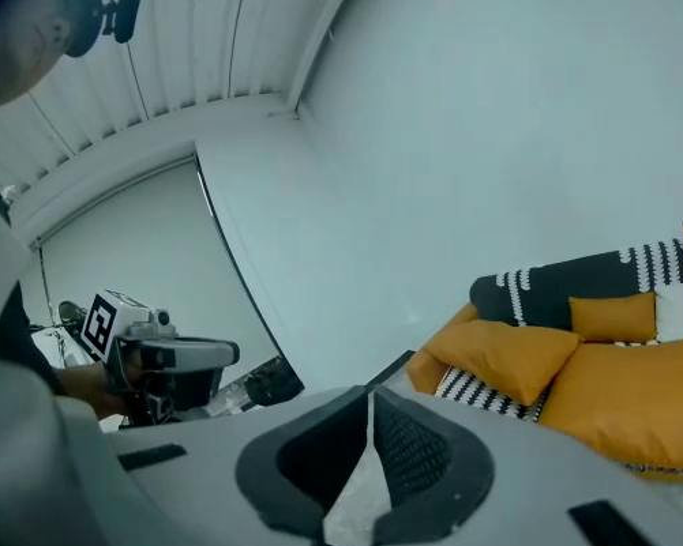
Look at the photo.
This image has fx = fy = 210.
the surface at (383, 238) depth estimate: 5 feet
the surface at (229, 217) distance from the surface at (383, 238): 4 feet
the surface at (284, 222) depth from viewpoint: 5 feet
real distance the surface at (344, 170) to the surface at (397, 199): 2 feet
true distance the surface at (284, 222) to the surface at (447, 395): 5 feet
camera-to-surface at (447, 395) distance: 2 feet
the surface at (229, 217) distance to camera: 5 feet
